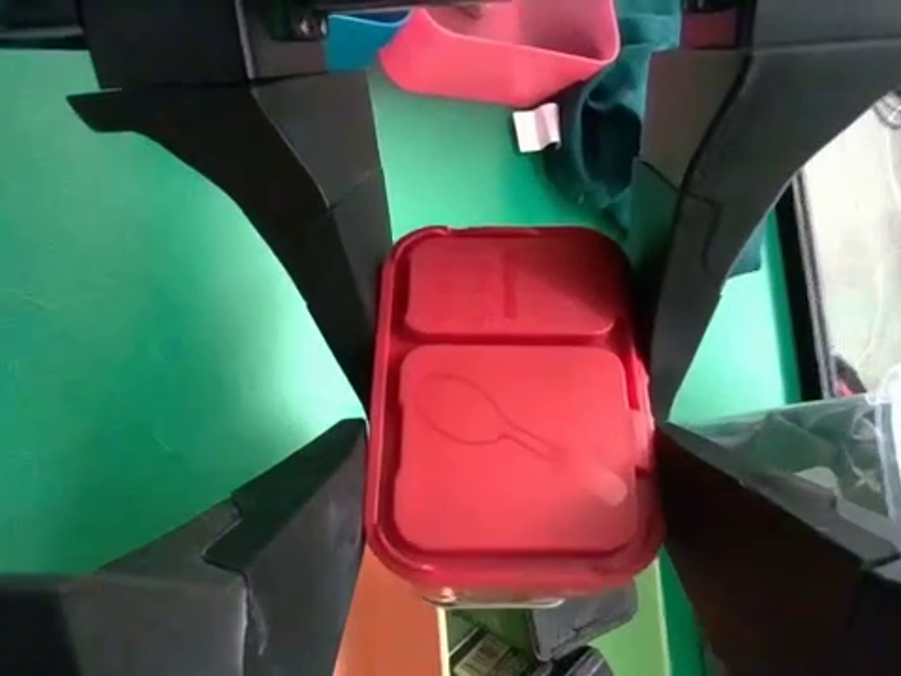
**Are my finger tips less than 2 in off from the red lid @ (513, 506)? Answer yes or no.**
Yes

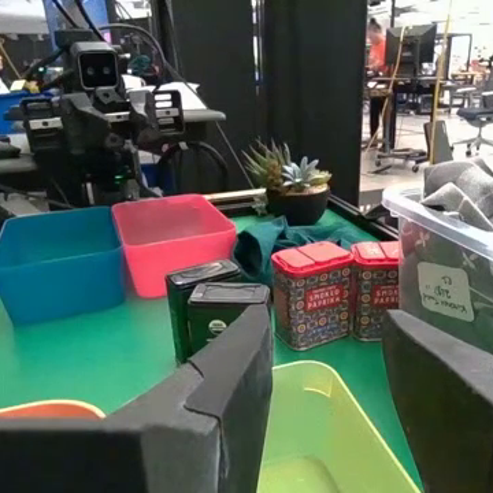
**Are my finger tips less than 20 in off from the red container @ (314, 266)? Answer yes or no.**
Yes

